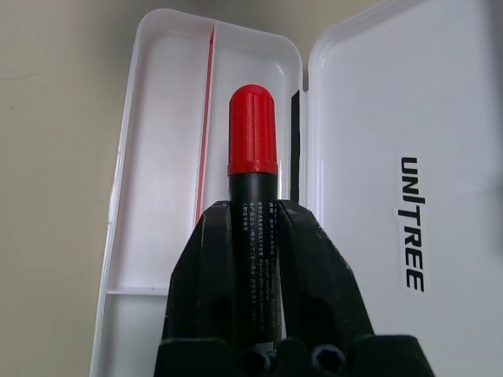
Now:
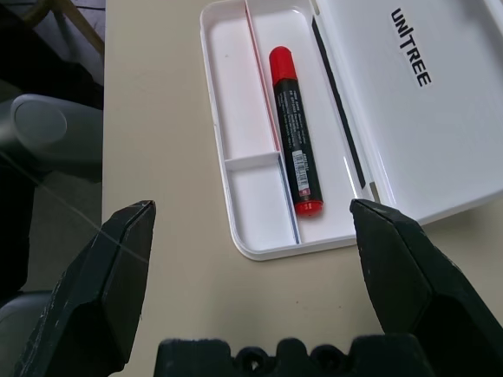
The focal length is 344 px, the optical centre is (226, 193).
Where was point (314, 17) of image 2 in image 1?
[299, 92]
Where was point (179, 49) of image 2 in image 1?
[93, 59]
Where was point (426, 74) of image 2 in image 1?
[420, 277]
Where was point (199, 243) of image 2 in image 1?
out of view
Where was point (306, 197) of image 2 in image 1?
out of view
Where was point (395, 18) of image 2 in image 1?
[404, 168]
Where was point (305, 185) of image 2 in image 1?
hidden
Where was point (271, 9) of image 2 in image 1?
[246, 49]
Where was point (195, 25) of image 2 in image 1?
[131, 28]
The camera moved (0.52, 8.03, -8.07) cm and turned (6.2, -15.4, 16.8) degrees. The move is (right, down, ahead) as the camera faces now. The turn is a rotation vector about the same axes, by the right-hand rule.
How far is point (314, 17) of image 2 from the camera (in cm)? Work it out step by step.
Match in image 1: (299, 92)
Lens distortion: small
Corrected for the turn = (299, 92) rotated by (-6.2, 15.4, -16.8) degrees = (369, 93)
Shift in y = 93 - 17 = 76 px
Pixels from centre = 93 - 193 = -100 px
Depth = (focal length × move down - pixels from centre × move ahead) / shift = (344 × 8.03 - (-100) × (-8.07)) / 76 = (2762.32 - 807) / 76 = 1955.32 / 76 = 25.7 cm
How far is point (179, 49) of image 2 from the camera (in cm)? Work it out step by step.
Match in image 1: (93, 59)
Lens distortion: small
Corrected for the turn = (93, 59) rotated by (-6.2, 15.4, -16.8) degrees = (169, 134)
Shift in y = 134 - 49 = 85 px
Pixels from centre = 134 - 193 = -59 px
Depth = (focal length × move down - pixels from centre × move ahead) / shift = (344 × 8.03 - (-59) × (-8.07)) / 85 = (2762.32 - 476.13) / 85 = 2286.19 / 85 = 26.9 cm
